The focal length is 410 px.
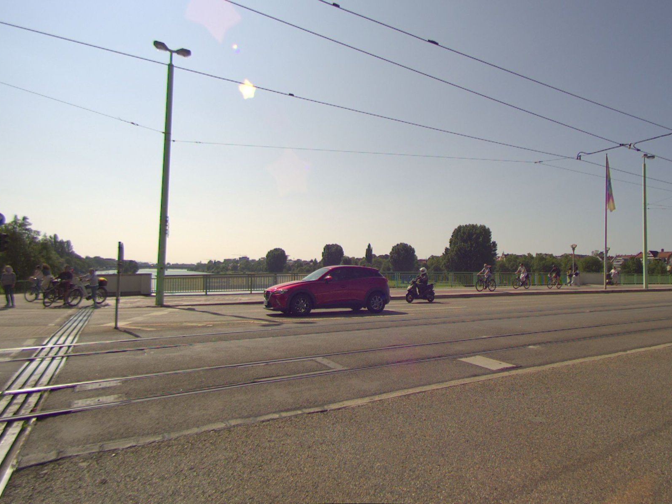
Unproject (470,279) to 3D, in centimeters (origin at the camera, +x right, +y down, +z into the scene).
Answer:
(999, 192, 3006)

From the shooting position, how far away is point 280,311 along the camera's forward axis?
512 inches

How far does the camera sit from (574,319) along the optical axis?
10.1 metres

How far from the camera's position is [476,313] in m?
11.4

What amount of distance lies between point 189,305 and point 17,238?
38511 millimetres

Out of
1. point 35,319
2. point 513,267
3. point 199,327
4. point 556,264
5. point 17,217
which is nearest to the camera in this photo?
point 199,327

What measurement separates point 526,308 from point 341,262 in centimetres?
606

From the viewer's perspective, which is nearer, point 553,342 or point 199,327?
point 553,342

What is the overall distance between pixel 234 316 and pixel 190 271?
12.3 metres

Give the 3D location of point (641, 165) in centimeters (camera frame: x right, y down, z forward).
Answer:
(2556, -699, 3322)

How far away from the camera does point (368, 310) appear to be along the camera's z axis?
503 inches

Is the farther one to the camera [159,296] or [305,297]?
[159,296]

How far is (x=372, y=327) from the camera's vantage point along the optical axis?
28.8 ft

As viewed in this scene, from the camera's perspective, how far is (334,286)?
1292 cm

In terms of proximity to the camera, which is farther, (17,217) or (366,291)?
(17,217)

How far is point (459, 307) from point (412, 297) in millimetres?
5743

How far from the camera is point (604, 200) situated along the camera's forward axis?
30.4 m

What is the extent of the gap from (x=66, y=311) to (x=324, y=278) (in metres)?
8.72

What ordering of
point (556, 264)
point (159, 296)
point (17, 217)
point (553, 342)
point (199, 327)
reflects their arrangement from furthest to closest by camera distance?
1. point (17, 217)
2. point (556, 264)
3. point (159, 296)
4. point (199, 327)
5. point (553, 342)

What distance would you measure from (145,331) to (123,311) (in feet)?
18.0

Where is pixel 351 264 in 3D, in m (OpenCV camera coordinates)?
(0.52, 0.39, 13.48)

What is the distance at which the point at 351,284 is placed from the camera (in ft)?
43.2

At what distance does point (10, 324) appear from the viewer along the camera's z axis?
1009 cm
